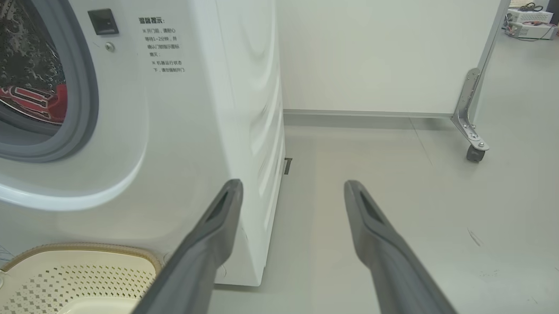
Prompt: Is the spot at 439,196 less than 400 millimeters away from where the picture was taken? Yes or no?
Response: No

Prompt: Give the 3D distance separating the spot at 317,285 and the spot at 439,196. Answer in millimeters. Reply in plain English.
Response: The distance from the spot at 317,285 to the spot at 439,196 is 431 millimeters.

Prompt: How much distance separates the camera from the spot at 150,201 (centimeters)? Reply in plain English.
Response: Measured from the camera, the spot at 150,201 is 35.1 centimeters away.

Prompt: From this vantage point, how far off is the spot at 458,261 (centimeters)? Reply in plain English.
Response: Seen from the camera, the spot at 458,261 lies at a depth of 51.9 centimeters.

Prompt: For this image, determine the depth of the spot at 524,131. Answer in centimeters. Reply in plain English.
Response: Looking through the camera, the spot at 524,131 is about 92.0 centimeters away.

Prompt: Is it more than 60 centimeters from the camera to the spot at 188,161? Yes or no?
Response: No

